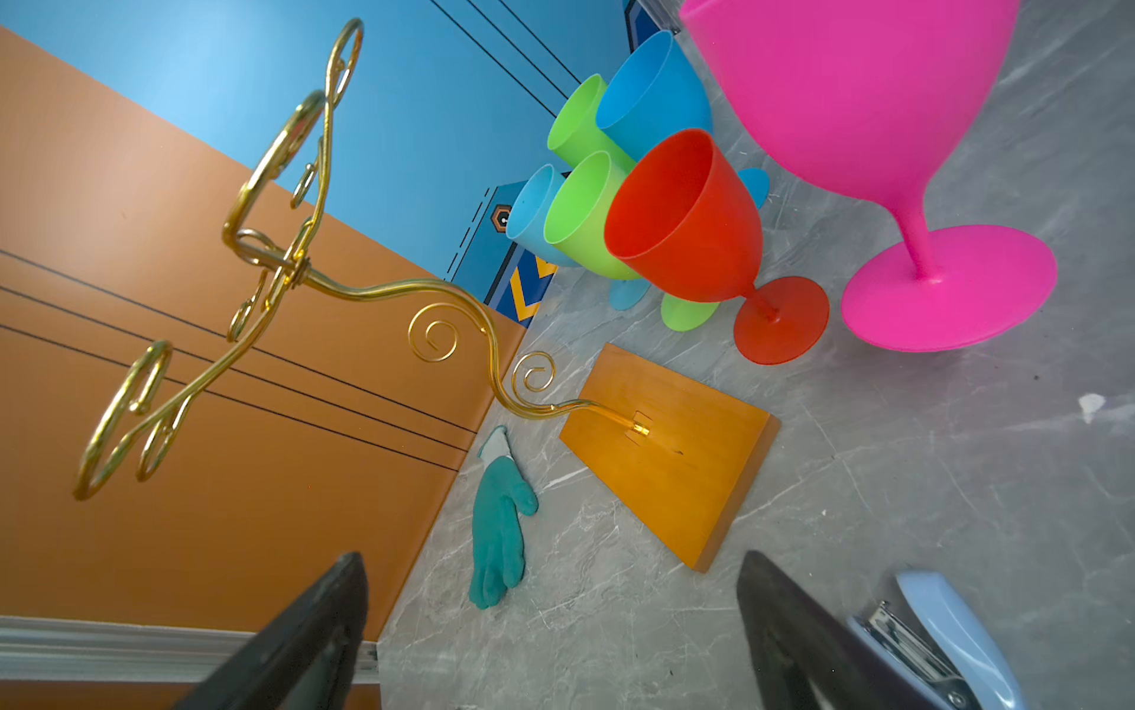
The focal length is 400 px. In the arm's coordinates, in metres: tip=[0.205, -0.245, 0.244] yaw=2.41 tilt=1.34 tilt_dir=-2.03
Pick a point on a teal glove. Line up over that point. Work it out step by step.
Teal glove: pixel (506, 494)
Going straight down, the gripper lands at: (883, 664)
Offset right in the picture ~ -0.329 m
Offset up in the picture ~ 0.193 m
Picture right, in the arm's axes = (cos(yaw), sin(yaw)) = (cos(2.41), sin(2.41)) = (-0.744, 0.668)
Picture up, in the arm's axes = (-sin(yaw), cos(yaw)) = (-0.668, -0.744)
Move = offset right * picture right + offset up * picture up = -0.329 * (-0.744, 0.668) + 0.193 * (-0.668, -0.744) = (0.116, -0.363) m
Target = tip + move = (0.205, -0.245) + (0.116, -0.363) = (0.321, -0.608) m
Length of the move = sqrt(0.116**2 + (-0.363)**2) = 0.381 m
Lined up before moving (within 0.02 m)? 0.381 >= 0.02, so no
